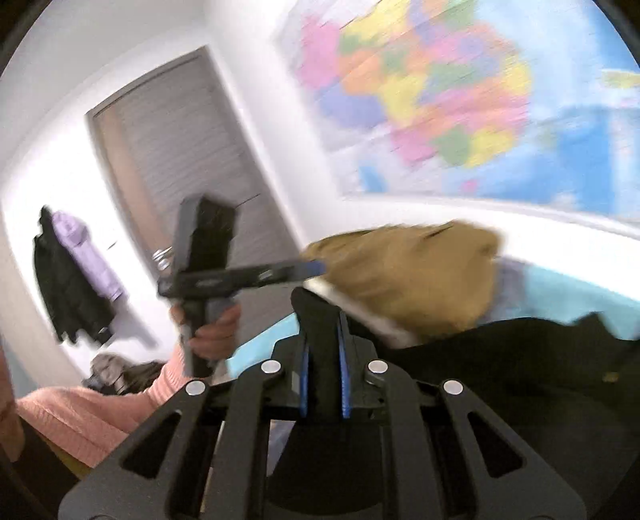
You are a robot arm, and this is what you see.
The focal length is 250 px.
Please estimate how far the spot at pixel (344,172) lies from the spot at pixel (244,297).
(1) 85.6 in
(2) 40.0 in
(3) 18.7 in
(2) 40.0 in
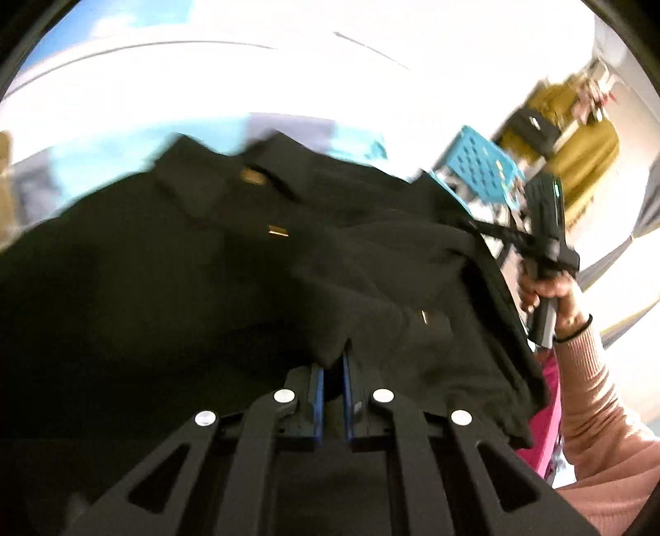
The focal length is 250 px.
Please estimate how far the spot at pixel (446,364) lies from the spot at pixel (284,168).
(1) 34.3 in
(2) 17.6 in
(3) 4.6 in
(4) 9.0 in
(4) 9.0 in
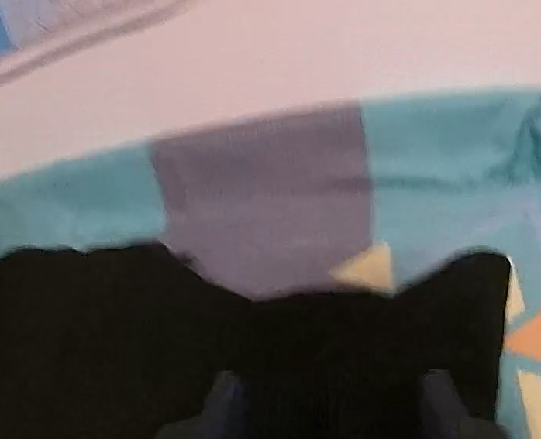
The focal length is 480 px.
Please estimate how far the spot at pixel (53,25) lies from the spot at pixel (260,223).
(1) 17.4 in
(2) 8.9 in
(2) 8.9 in
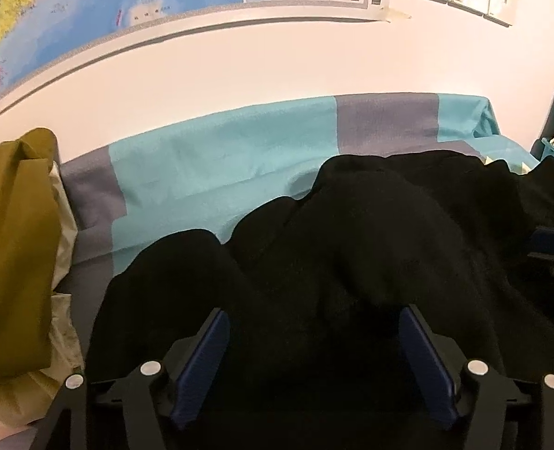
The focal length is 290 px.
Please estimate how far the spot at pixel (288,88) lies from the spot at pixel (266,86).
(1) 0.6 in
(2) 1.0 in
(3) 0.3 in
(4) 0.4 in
(2) 1.0 in
